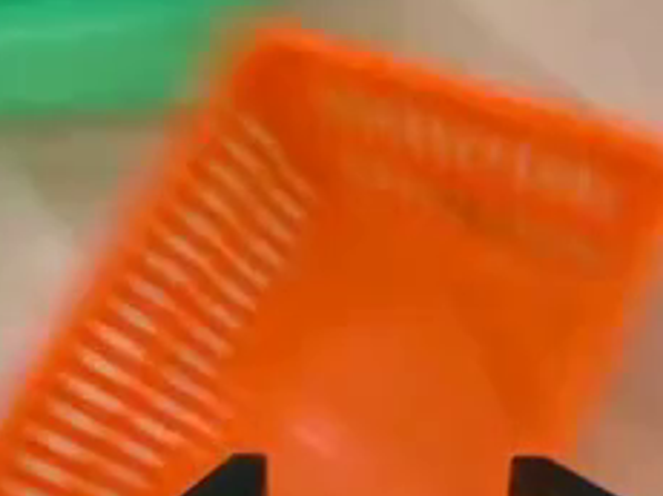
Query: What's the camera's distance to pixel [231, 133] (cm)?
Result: Approx. 23.2 cm.
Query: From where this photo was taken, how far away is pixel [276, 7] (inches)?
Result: Approx. 11.8 in.
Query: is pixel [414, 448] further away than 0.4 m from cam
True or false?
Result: False.
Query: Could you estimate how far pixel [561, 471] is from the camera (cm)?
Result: Approx. 9.9 cm.
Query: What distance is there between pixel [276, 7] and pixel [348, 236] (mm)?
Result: Approx. 88 mm.
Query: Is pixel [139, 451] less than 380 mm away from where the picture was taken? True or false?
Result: True.
